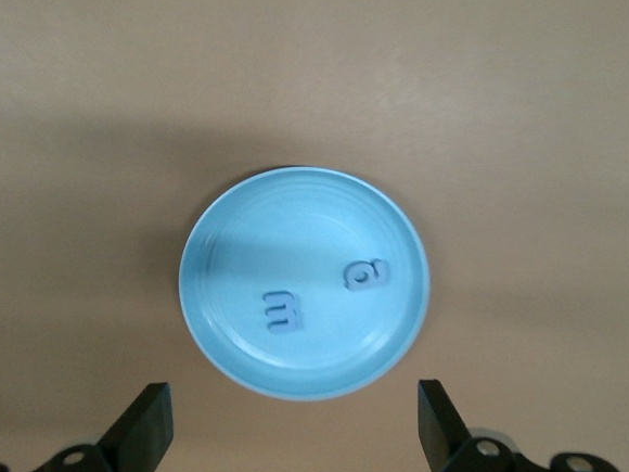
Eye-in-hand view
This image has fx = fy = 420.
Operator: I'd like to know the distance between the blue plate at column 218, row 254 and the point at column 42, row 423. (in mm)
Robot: 240mm.
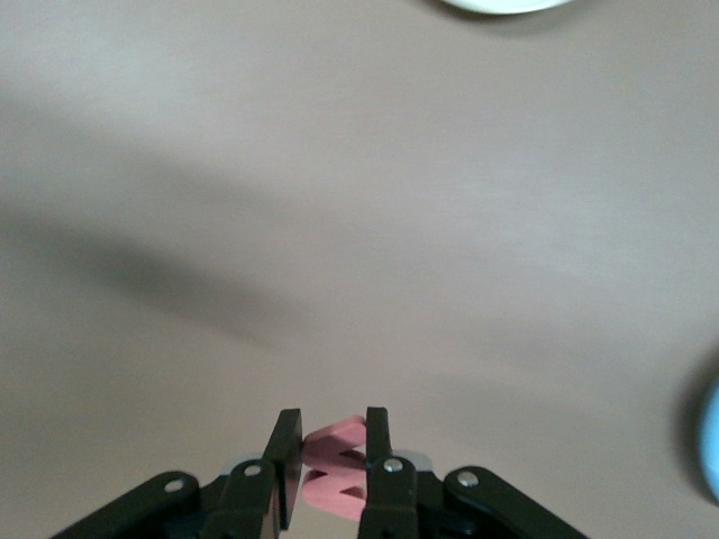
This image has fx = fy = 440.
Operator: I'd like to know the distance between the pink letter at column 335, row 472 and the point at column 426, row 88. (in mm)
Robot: 292mm.
